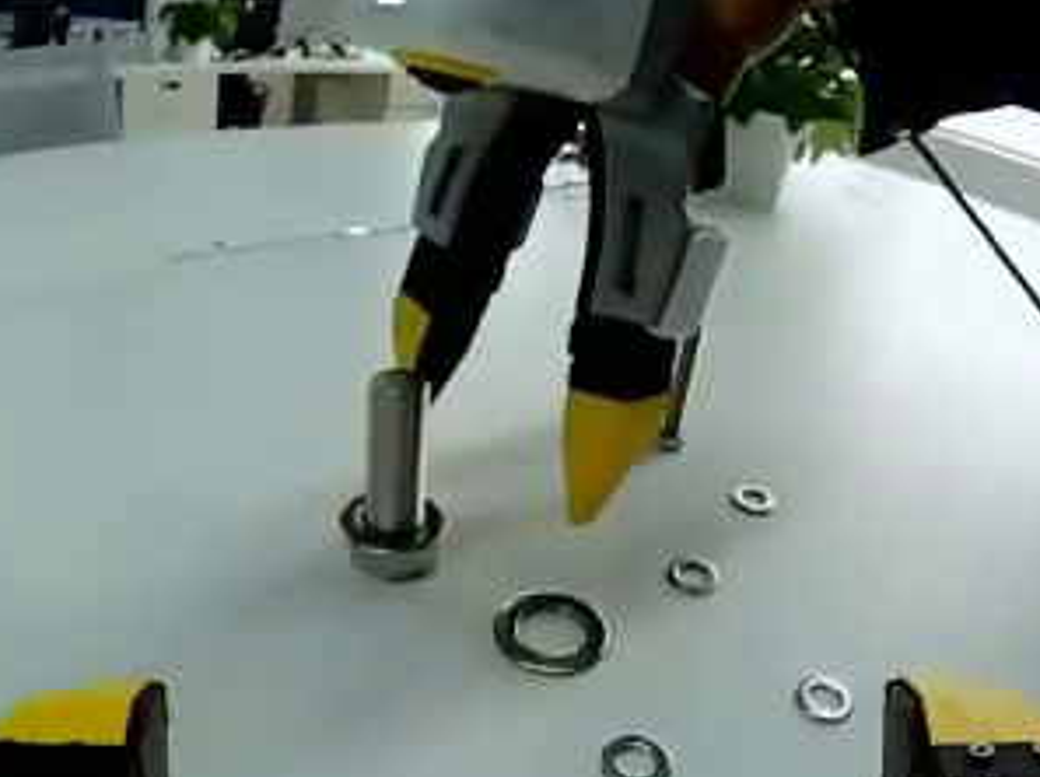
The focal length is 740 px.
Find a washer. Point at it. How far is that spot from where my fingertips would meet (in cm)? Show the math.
Where the fingertips would meet: at (519, 714), depth: about 11.6 cm
Washer: at (537, 600), depth: about 23.9 cm
Ahead = object depth - fingertip depth = 23.9 - 11.6 = 12.3 cm
Right of the fingertips: about 0.9 cm
Down from the fingertips: about 1.9 cm
Total distance = sqrt(ahead^2 + right^2 + down^2) = sqrt(12.3^2 + 0.9^2 + 1.9^2) = 12.5 cm
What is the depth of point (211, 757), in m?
0.17
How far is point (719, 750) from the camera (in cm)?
18.6
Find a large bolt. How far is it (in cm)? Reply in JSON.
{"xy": [386, 526], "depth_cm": 23.9}
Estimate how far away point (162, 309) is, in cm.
42.8
